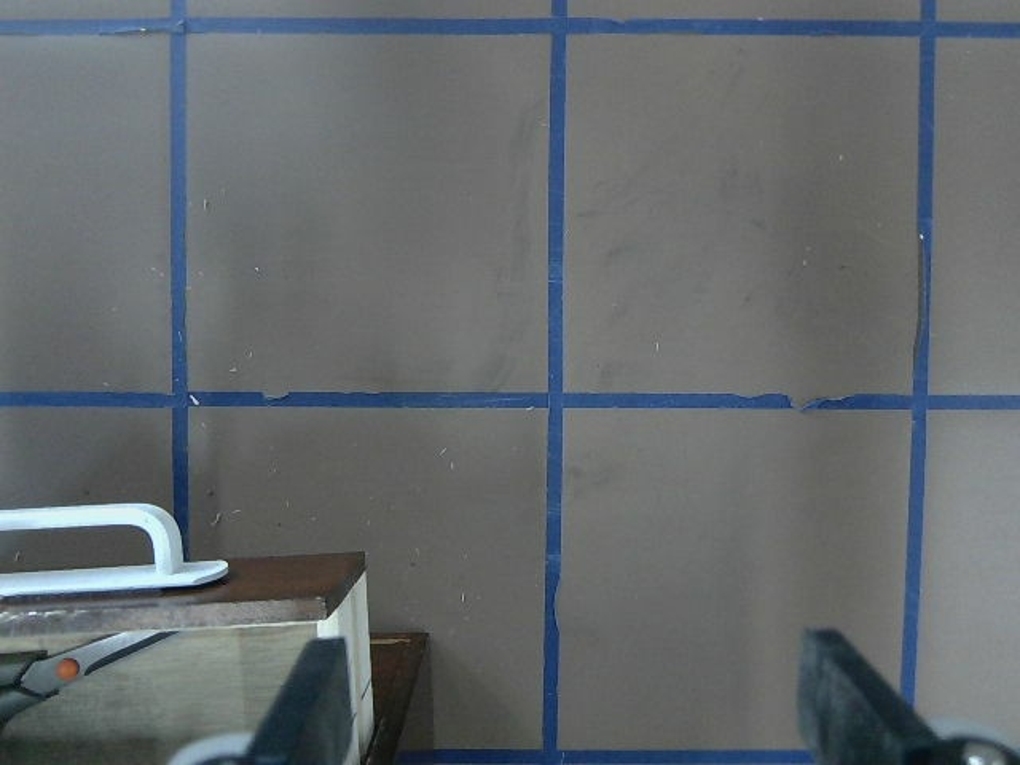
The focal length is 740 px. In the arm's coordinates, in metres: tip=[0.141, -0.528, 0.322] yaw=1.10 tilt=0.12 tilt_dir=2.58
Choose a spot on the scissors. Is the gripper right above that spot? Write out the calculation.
Scissors: at (34, 676)
Where the gripper would land: (531, 480)
Offset right in the image ≈ -0.245 m
Offset up in the image ≈ -0.074 m
Image right, in the arm's axes = (cos(yaw), sin(yaw)) = (cos(1.10), sin(1.10)) = (0.454, 0.891)
Image up, in the arm's axes = (-sin(yaw), cos(yaw)) = (-0.891, 0.454)
Move = offset right × image right + offset up × image up = -0.245 × (0.454, 0.891) + (-0.074) × (-0.891, 0.454) = (-0.045, -0.252) m
New position = tip + move = (0.141, -0.528) + (-0.045, -0.252) = (0.096, -0.780) m
Distance to move = √((-0.045)² + (-0.252)²) = 0.256 m
Lined up (within 0.02 m)? 0.256 ≥ 0.02, so no
